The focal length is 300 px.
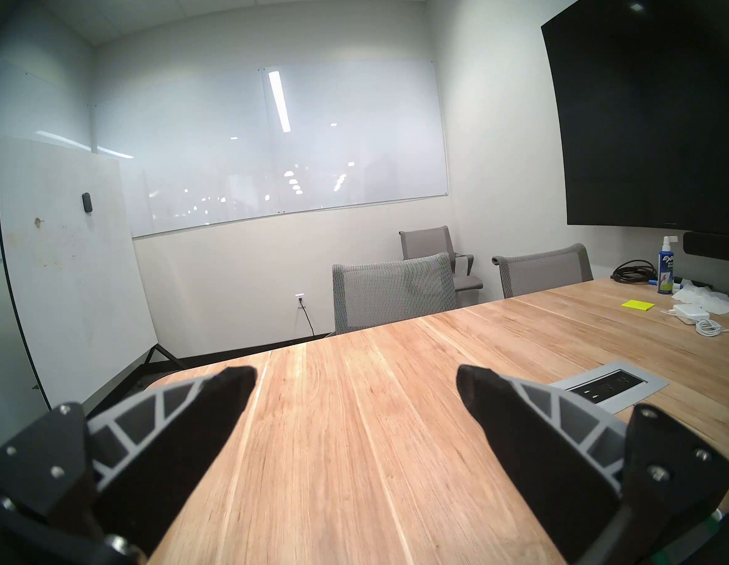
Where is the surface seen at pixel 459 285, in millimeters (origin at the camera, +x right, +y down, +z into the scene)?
(735, 22, 2323)

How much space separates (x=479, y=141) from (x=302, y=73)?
1.504 meters

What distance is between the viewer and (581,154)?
1173 millimetres

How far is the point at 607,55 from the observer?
892 millimetres

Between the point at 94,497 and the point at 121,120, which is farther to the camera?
the point at 121,120

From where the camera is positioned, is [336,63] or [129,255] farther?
[336,63]

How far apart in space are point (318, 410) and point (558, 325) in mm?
643

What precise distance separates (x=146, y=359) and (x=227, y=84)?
7.710ft

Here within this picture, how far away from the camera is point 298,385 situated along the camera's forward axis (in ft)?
2.042

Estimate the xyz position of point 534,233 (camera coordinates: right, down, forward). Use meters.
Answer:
(1.007, -0.291, 1.736)

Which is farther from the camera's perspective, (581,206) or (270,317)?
(270,317)

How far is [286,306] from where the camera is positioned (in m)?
2.593

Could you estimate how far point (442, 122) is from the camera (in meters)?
2.555

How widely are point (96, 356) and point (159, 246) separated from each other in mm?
1059

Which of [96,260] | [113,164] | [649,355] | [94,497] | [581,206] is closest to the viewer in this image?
[94,497]

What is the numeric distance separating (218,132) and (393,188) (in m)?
1.505

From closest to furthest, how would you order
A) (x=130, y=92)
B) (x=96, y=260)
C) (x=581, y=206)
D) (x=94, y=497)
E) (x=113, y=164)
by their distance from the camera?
(x=94, y=497)
(x=581, y=206)
(x=96, y=260)
(x=113, y=164)
(x=130, y=92)

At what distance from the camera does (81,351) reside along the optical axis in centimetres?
146.0

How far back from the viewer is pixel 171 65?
2.101 m

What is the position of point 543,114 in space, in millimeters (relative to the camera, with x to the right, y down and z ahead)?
(946, -886, 1462)

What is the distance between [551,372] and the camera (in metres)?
0.544

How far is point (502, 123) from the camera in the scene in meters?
1.805

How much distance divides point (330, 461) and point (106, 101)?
126.38 inches
